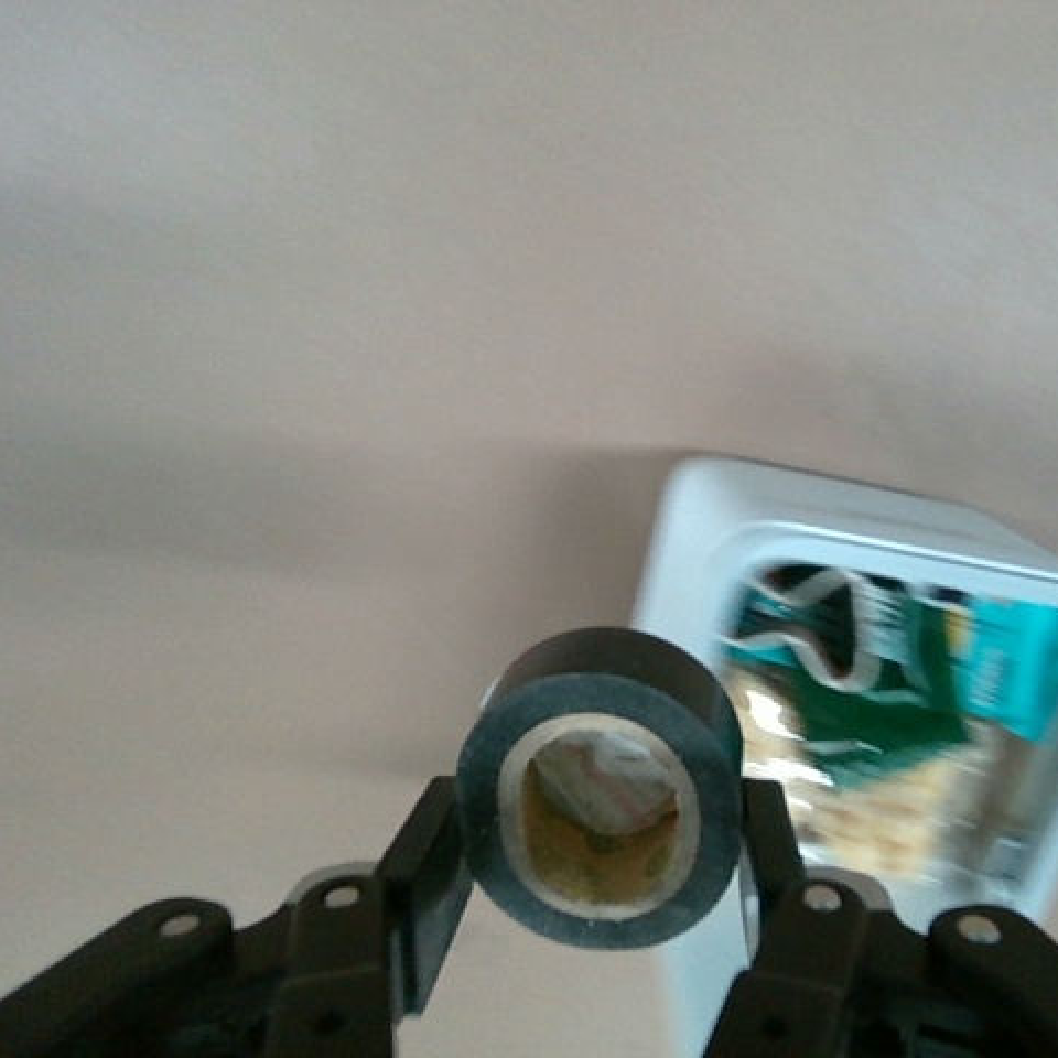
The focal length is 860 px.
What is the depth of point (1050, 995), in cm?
9.5
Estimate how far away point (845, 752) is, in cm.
28.0
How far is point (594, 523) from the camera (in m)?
0.356
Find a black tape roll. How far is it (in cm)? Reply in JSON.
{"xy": [602, 858], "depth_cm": 14.9}
